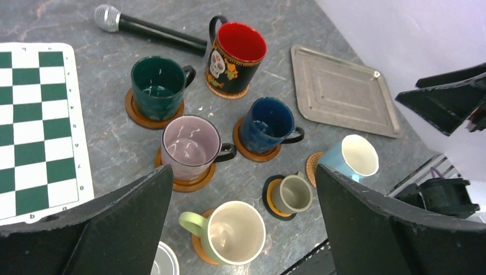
how wide the dark blue cup @ (260, 140) is? (in cm)
=> Approximately 11.2 cm.
how far apart the dark blue cup @ (260, 140) and the dark brown coaster @ (191, 185)
(in cm)
=> Approximately 14.7 cm.
What is the direct line distance between the pale green cup @ (230, 232) and the orange coaster @ (142, 121)? (in cm)
=> Approximately 25.2 cm.
